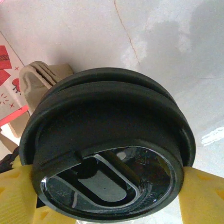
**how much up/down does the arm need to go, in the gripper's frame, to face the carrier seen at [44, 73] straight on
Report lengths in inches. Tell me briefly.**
0.3 inches up in the wrist view.

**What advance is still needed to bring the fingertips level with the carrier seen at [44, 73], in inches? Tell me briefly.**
Close to 5.7 inches.

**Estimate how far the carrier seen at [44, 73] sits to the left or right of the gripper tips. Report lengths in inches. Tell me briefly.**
Estimate: 2.9 inches left.

